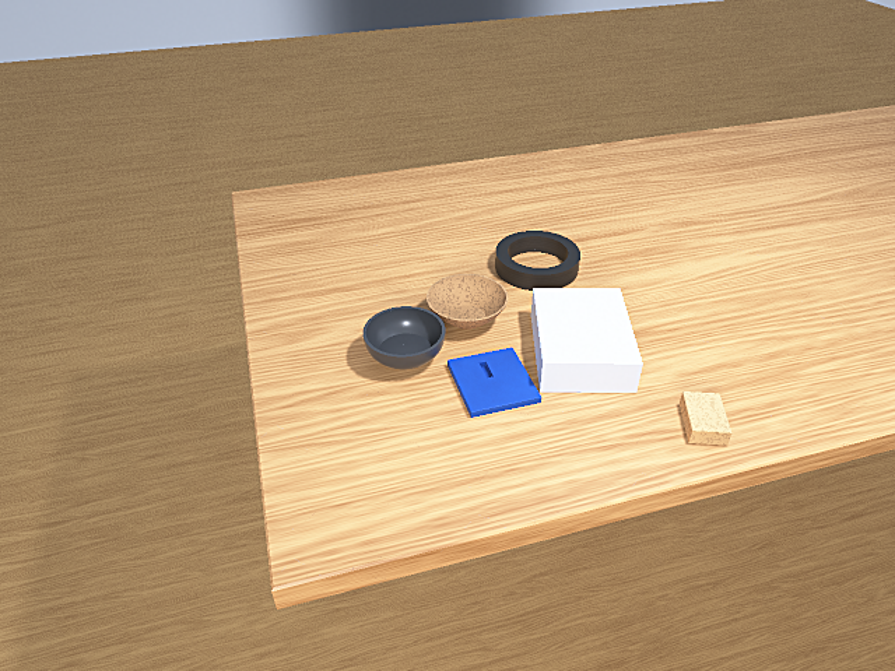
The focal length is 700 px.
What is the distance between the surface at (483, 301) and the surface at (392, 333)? Approx. 0.119 metres
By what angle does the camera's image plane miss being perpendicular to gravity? Approx. 52 deg
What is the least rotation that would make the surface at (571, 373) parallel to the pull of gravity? Approx. 0 deg
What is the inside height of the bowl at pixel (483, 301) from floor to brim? Approx. 0.028 metres
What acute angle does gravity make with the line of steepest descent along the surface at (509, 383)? Approx. 90 deg
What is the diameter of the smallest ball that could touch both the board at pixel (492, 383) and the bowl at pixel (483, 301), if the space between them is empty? Approx. 0.034 metres
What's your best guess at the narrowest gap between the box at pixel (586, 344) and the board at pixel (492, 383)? Approx. 0.004 metres
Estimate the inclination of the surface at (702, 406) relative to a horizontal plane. Approx. 0 deg
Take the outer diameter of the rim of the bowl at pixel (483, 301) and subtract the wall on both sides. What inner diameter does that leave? Approx. 0.088 metres
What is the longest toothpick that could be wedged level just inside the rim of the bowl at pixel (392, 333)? Approx. 0.080 metres
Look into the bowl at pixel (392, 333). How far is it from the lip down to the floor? Approx. 0.027 metres
